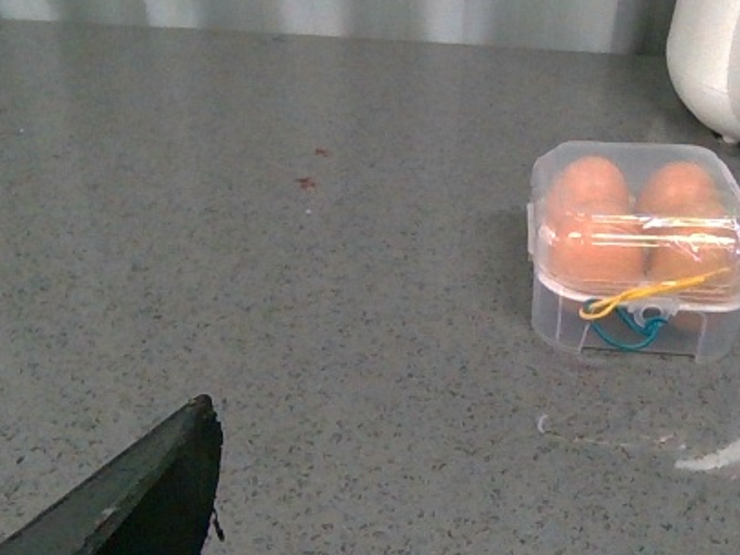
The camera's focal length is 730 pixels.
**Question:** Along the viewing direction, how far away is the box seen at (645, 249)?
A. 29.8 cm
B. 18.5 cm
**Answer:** A

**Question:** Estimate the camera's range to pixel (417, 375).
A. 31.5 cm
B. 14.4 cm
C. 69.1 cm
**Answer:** A

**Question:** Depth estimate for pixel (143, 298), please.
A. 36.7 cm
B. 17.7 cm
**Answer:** A

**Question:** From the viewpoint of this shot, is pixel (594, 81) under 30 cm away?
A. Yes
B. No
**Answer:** B

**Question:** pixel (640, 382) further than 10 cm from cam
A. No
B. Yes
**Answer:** B

